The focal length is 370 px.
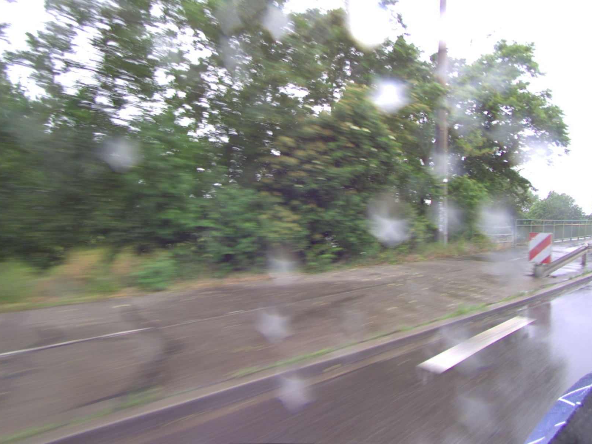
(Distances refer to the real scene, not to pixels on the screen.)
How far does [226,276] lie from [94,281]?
102 inches

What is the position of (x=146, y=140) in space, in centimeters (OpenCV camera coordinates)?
(-263, -139, 630)

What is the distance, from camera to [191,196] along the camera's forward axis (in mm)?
8374

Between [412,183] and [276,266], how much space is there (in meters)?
7.71

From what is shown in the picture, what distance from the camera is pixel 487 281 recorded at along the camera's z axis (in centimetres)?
843

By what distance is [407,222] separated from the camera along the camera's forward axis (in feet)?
39.7

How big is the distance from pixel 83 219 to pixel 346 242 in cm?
630

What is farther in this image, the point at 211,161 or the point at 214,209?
the point at 211,161

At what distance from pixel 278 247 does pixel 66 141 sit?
4.82m

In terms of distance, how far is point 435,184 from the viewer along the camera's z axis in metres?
13.4

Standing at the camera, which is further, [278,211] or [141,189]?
[278,211]

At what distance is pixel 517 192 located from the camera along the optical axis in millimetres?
25777

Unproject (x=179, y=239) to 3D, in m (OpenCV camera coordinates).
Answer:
(-2.47, 0.35, 7.64)

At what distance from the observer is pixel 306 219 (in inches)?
356

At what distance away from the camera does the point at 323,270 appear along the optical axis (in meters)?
9.30

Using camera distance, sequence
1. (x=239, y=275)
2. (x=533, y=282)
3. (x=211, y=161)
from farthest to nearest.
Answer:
(x=211, y=161)
(x=533, y=282)
(x=239, y=275)

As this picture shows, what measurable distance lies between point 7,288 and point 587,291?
434 inches

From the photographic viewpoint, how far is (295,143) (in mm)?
9212

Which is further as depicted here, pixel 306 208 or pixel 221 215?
pixel 306 208

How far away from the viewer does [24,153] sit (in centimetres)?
656

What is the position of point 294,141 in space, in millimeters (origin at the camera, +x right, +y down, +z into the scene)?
(-46, -1930, 9089)

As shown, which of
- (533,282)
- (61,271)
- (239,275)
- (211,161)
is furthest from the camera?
(211,161)

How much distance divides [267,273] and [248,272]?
0.43 m
